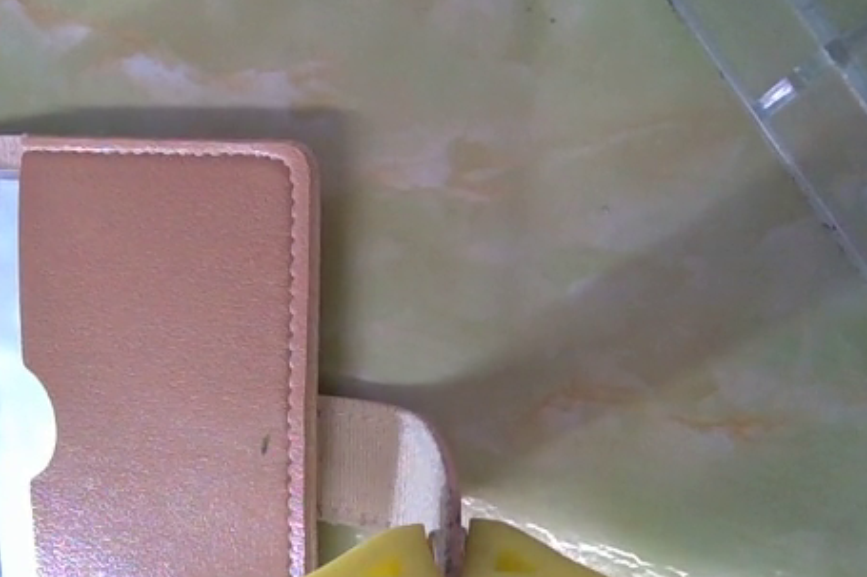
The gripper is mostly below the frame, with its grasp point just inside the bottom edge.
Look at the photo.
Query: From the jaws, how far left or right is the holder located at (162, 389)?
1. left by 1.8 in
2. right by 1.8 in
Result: 1
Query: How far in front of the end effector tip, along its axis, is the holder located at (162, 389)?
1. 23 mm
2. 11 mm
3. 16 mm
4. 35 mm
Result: 4
